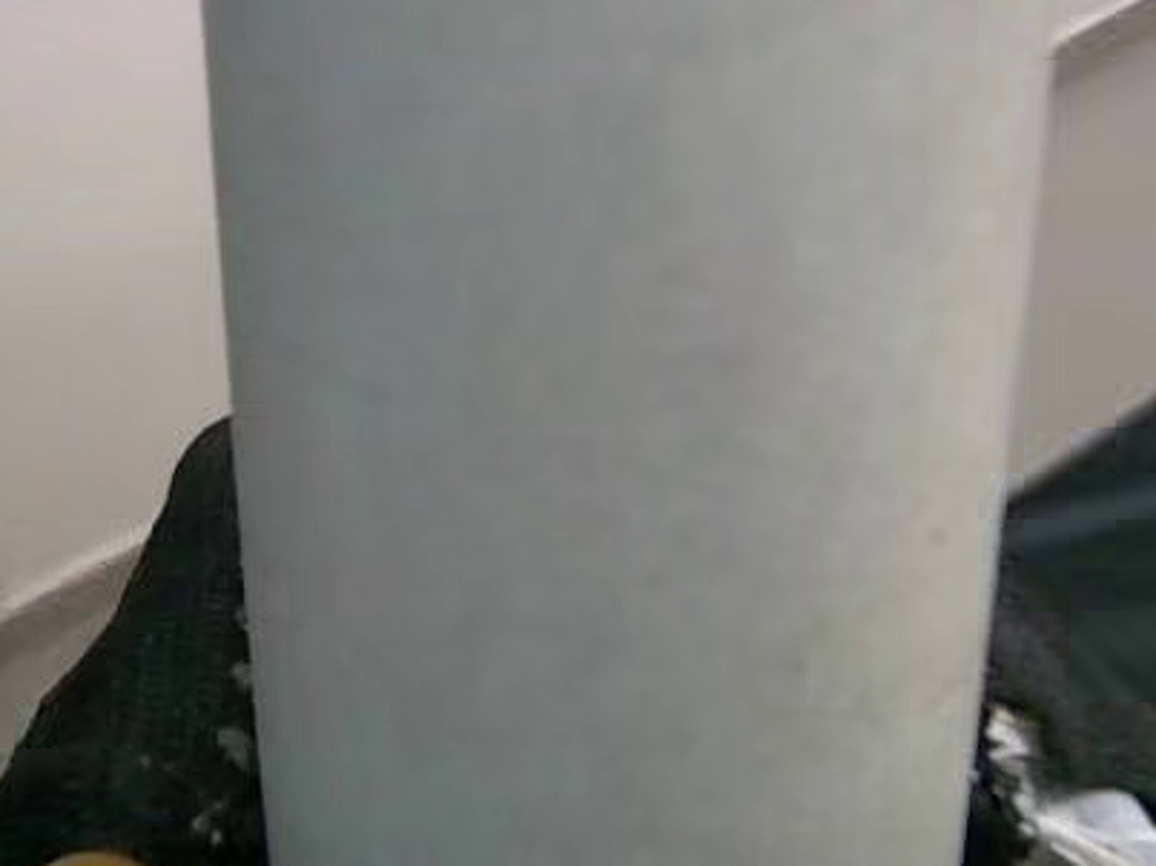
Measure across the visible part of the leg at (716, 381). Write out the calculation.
Actual size: about 3.9 cm
Endpoints: (233, 381), (1014, 381)
Size in pixels = 1014 - 233 = 781 px
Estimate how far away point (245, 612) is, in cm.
6.6
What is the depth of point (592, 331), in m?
0.050
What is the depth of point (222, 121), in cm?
5.9
